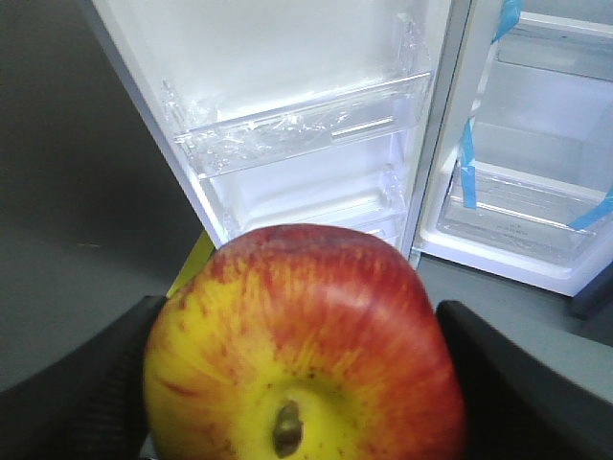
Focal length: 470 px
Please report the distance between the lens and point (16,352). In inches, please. About 46.9 inches.
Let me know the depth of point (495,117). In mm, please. About 1223 millimeters.
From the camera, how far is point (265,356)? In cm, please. About 8.9 centimeters.
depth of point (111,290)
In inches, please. About 49.3 inches.
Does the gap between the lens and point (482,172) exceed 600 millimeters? Yes.
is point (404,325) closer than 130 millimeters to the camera Yes.
